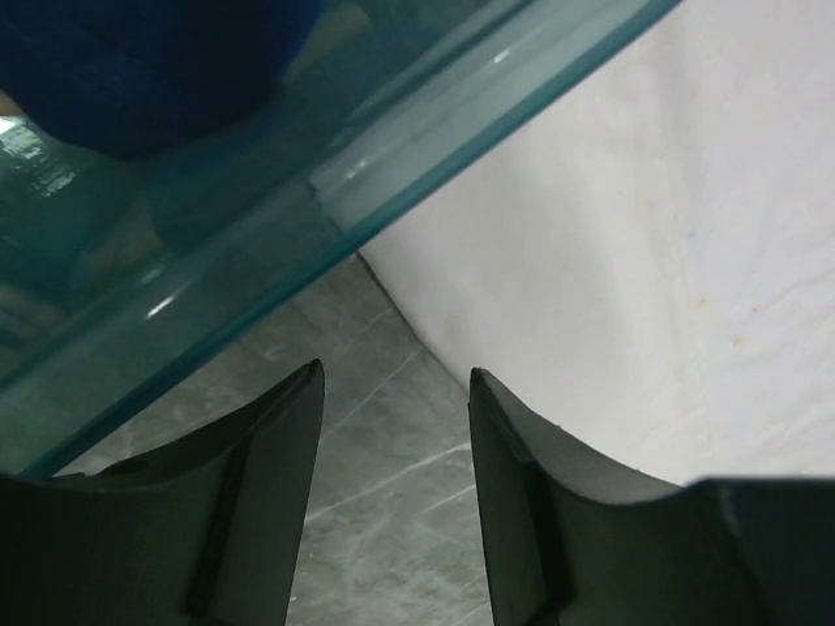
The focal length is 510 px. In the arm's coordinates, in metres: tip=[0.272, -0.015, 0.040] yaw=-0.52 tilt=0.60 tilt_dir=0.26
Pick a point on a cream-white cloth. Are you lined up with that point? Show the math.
Cream-white cloth: pixel (630, 260)
Going straight down, the gripper lands at: (357, 328)
Gap right in the image ≈ 0.118 m
Gap up in the image ≈ 0.009 m
Image right, in the arm's axes = (cos(yaw), sin(yaw)) = (cos(-0.52), sin(-0.52)) = (0.868, -0.497)
Image up, in the arm's axes = (-sin(yaw), cos(yaw)) = (0.497, 0.868)
Move = gap right × image right + gap up × image up = 0.118 × (0.868, -0.497) + 0.009 × (0.497, 0.868) = (0.107, -0.051) m
Goal = tip + move = (0.272, -0.015) + (0.107, -0.051) = (0.379, -0.066) m
Length of the move = √(0.107² + (-0.051)²) = 0.119 m
Lined up (within 0.02 m)? 0.119 ≥ 0.02, so no
